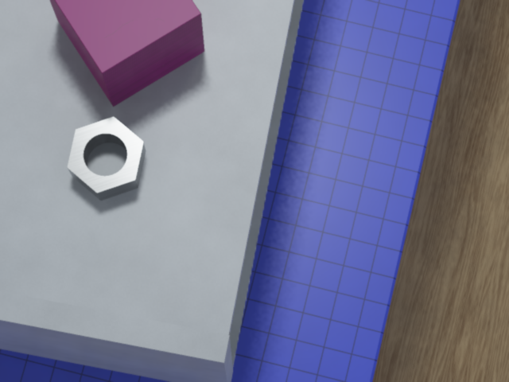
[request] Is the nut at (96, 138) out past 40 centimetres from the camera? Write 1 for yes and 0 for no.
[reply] 1
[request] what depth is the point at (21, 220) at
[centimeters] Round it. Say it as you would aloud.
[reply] seventy-five centimetres
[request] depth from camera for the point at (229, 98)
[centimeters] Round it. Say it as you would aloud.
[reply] seventy-seven centimetres
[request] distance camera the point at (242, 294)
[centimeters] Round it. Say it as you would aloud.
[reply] ninety-four centimetres
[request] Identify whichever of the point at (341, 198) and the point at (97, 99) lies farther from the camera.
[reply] the point at (341, 198)
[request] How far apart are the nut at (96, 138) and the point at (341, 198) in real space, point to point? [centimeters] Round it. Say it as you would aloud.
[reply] twenty-seven centimetres
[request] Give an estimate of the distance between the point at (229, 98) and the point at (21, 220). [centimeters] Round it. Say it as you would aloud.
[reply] fourteen centimetres
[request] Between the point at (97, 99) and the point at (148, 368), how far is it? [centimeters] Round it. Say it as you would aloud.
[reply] twenty centimetres
